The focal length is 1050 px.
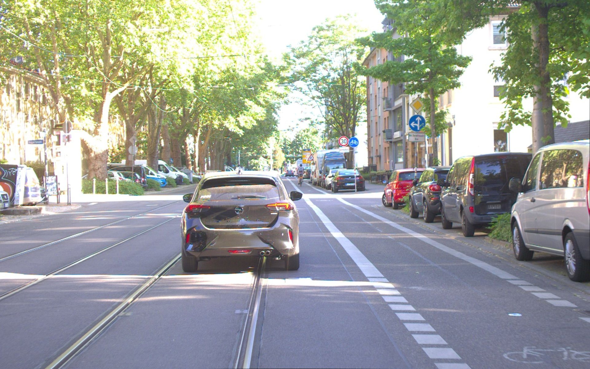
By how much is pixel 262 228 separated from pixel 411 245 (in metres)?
6.78

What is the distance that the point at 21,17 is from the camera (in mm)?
63490

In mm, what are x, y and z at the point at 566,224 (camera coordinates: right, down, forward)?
(3735, 587, 14407)

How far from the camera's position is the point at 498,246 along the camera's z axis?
20169 millimetres

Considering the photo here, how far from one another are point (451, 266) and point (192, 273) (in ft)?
13.8

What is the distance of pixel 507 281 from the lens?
14263 mm

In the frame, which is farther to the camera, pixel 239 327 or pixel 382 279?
pixel 382 279

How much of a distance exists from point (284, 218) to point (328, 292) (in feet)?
6.57

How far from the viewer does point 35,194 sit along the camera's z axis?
41.3m

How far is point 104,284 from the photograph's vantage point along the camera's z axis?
1366 cm

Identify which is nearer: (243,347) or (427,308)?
(243,347)

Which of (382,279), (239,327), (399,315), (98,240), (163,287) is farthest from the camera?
(98,240)

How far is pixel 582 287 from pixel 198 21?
5073 centimetres

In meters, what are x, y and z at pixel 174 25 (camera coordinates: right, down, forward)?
(-6.73, -8.70, 59.51)

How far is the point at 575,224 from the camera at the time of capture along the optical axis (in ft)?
46.5

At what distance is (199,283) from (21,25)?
5382 cm

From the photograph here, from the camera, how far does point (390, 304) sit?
38.1 ft

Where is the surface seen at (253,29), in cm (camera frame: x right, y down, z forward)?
(-261, -978, 6848)

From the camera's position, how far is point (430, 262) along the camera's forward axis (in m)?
16.9

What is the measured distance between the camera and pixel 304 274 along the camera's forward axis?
48.1ft

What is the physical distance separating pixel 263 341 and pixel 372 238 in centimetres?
1357

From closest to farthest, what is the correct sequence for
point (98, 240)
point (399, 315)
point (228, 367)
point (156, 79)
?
point (228, 367) < point (399, 315) < point (98, 240) < point (156, 79)

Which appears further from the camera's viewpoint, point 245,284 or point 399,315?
point 245,284
